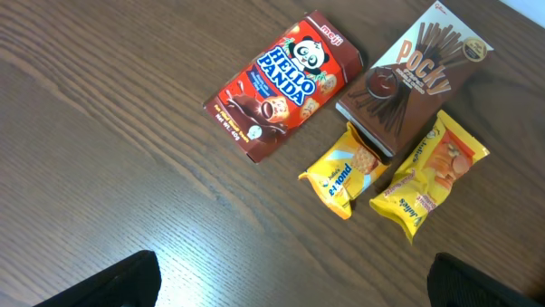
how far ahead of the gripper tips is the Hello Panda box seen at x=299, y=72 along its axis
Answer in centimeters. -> 20.7 centimeters.
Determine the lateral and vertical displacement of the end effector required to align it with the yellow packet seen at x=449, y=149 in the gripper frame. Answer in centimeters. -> Right: 15.0 centimeters, down: 3.9 centimeters.
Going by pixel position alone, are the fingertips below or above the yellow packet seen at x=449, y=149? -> Below.
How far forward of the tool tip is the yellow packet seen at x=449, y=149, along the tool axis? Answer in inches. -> 7.3 inches.
